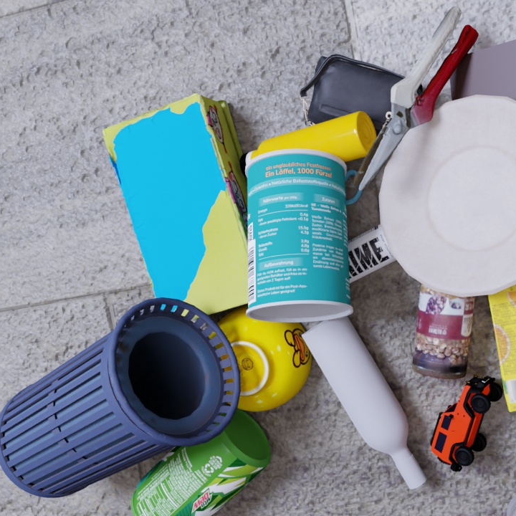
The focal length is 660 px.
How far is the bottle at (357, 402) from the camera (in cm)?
68.9
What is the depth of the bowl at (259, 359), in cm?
70.0
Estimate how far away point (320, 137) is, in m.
0.64
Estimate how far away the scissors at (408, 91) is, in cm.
62.1
